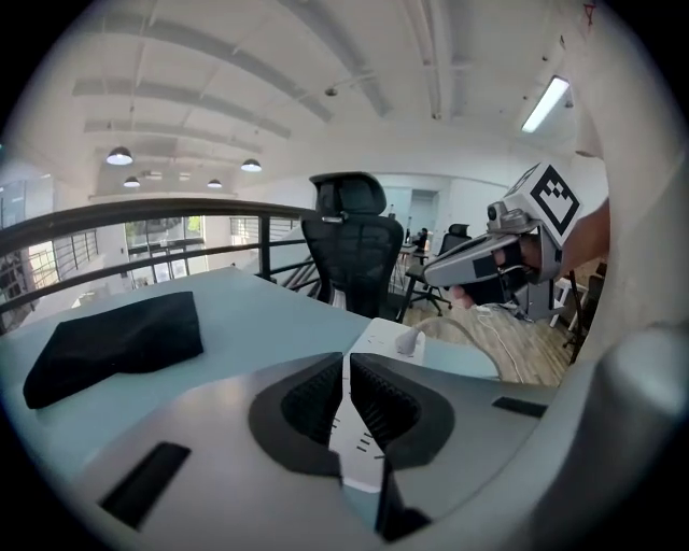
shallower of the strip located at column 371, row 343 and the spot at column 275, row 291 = strip located at column 371, row 343
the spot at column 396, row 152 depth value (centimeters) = 289.7
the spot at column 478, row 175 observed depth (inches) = 91.6
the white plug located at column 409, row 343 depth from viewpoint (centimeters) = 19.0
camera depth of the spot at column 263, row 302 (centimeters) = 33.2
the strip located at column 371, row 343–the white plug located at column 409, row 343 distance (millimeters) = 50
